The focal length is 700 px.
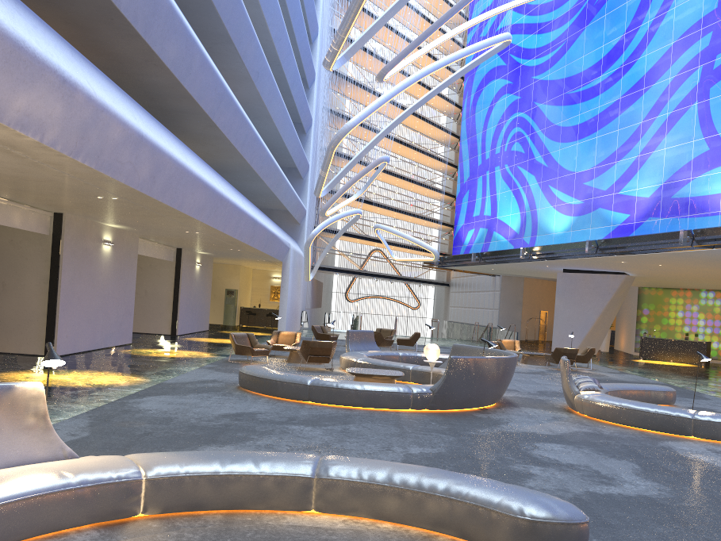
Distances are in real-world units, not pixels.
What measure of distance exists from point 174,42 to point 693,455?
11.2 metres

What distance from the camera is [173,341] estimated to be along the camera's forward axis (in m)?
24.4

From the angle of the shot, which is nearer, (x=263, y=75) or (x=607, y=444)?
(x=607, y=444)

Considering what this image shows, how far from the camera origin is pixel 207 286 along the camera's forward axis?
3221 centimetres

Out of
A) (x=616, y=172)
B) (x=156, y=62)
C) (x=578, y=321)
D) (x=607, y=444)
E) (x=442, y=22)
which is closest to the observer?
(x=607, y=444)

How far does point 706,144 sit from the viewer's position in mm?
23527

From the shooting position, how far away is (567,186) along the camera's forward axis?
1231 inches

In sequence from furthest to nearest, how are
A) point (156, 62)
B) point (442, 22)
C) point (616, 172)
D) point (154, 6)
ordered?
1. point (616, 172)
2. point (442, 22)
3. point (156, 62)
4. point (154, 6)

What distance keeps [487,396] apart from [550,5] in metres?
27.1

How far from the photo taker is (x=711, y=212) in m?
23.0

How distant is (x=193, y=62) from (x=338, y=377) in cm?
752

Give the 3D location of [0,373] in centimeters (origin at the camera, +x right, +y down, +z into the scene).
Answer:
(-680, 194, 1327)

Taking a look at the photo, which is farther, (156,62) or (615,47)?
(615,47)

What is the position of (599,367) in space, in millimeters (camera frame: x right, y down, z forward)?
(8782, 3574, 25613)

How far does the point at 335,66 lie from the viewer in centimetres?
2129

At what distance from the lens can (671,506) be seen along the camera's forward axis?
6.76 m

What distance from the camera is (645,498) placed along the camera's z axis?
7.00 metres

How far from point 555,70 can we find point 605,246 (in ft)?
36.7

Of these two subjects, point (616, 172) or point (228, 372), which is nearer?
point (228, 372)

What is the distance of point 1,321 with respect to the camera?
55.2ft

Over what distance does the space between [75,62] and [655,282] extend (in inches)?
1291

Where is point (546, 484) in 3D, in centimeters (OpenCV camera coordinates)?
(198, 227, 733)

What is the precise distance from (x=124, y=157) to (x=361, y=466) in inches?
286
